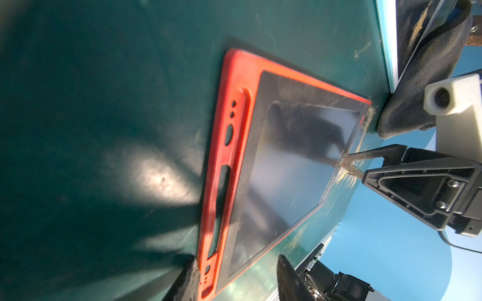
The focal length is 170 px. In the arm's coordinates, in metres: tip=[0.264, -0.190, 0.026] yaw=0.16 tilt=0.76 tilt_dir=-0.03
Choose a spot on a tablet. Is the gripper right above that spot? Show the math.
Tablet: at (288, 120)
Where the gripper would land: (226, 242)
Gap right in the image: about 0.045 m
Gap up in the image: about 0.060 m
Image right, in the arm's axes = (cos(yaw), sin(yaw)) = (cos(0.16), sin(0.16)) = (0.987, 0.159)
Image up, in the arm's axes = (-sin(yaw), cos(yaw)) = (-0.159, 0.987)
Move = gap right * image right + gap up * image up = 0.045 * (0.987, 0.159) + 0.060 * (-0.159, 0.987) = (0.035, 0.066) m
Target = tip + move = (0.264, -0.190) + (0.035, 0.066) = (0.299, -0.124) m
Distance to move = sqrt(0.035^2 + 0.066^2) = 0.075 m
Lined up (within 0.02 m)? 0.075 >= 0.02, so no
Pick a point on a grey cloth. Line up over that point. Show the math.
Grey cloth: at (404, 117)
Where the gripper would land: (226, 242)
Gap right in the image: about 0.326 m
Gap up in the image: about -0.001 m
Image right, in the arm's axes = (cos(yaw), sin(yaw)) = (cos(0.16), sin(0.16)) = (0.987, 0.159)
Image up, in the arm's axes = (-sin(yaw), cos(yaw)) = (-0.159, 0.987)
Move = gap right * image right + gap up * image up = 0.326 * (0.987, 0.159) + (-0.001) * (-0.159, 0.987) = (0.322, 0.051) m
Target = tip + move = (0.264, -0.190) + (0.322, 0.051) = (0.586, -0.139) m
Distance to move = sqrt(0.322^2 + 0.051^2) = 0.326 m
Lined up to begin with (within 0.02 m)? 0.326 >= 0.02, so no
